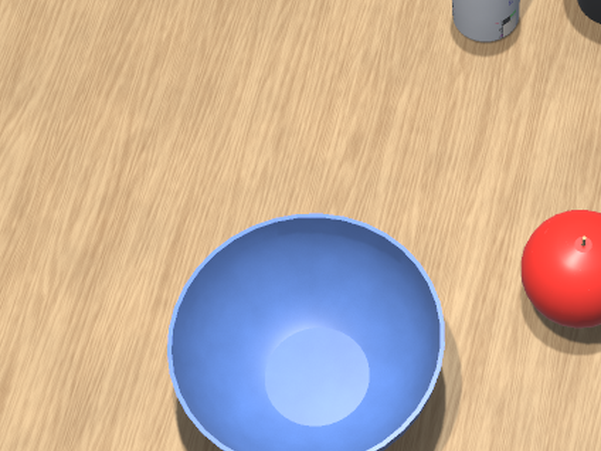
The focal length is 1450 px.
The camera is separated from the bowl at 306,343 by 104.2 centimeters.
Checking pixel 459,33 against pixel 199,402, the farther from the camera turns out to be pixel 459,33.
From the look of it, pixel 513,274 is 105.2 centimeters from the camera.
The 3D distance between the bowl at 306,343 and pixel 406,282 comes to 9.0 centimeters.
From where the picture was taken, pixel 533,82 is about 112.4 centimeters away.
